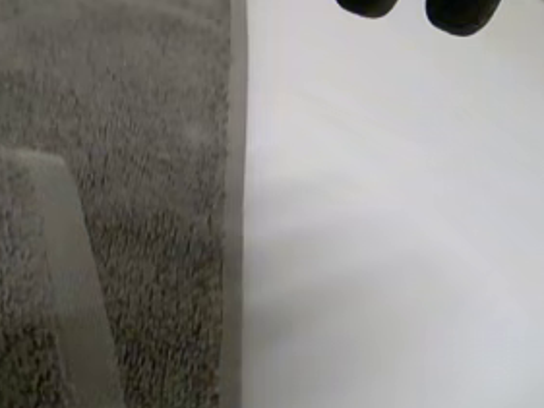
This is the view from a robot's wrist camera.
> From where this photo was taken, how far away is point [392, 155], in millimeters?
371 millimeters
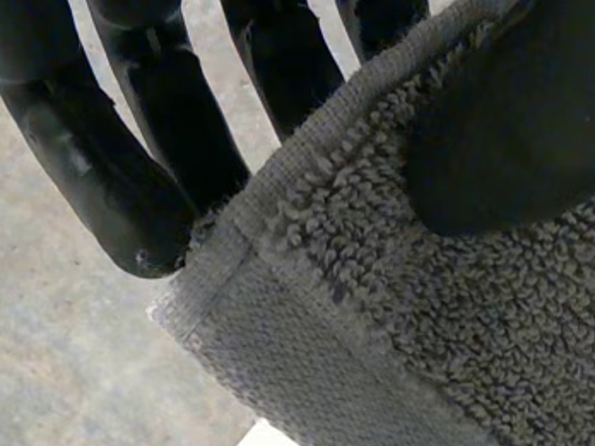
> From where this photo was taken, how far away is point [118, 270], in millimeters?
585 millimeters
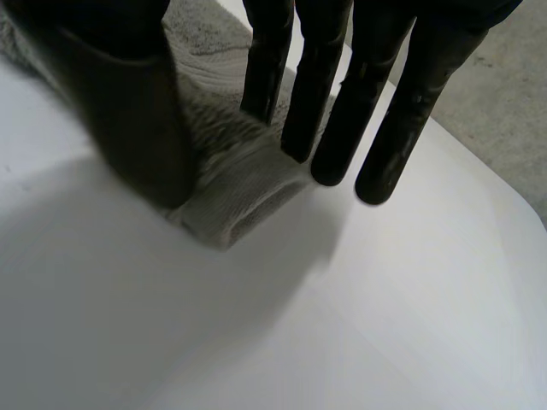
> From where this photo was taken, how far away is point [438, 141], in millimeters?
477 millimeters
